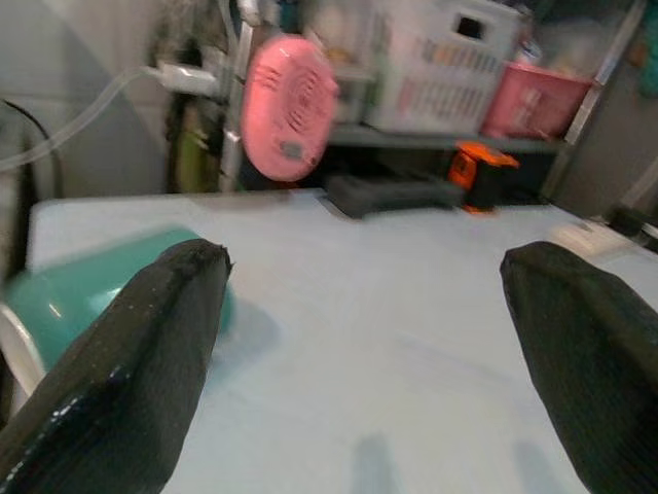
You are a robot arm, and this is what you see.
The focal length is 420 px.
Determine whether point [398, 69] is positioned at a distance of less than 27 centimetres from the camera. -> nope
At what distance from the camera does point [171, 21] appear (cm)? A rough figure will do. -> 57
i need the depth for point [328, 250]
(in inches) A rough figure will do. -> 17
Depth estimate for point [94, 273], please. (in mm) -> 205
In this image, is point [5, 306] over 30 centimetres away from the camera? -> nope
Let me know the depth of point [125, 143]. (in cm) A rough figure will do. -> 79
